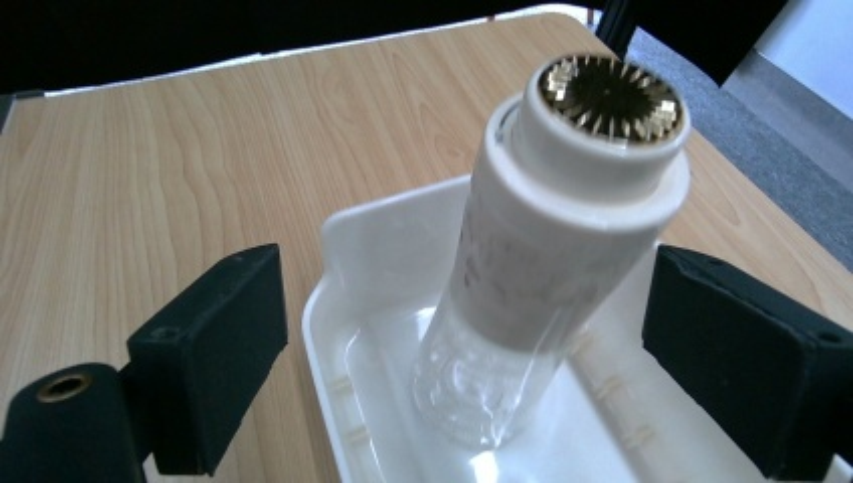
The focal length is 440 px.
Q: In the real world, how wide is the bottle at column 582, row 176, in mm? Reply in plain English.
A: The breadth of the bottle at column 582, row 176 is about 40 mm.
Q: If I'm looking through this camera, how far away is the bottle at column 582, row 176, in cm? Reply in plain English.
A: The bottle at column 582, row 176 lies at roughly 8.1 cm from the camera.
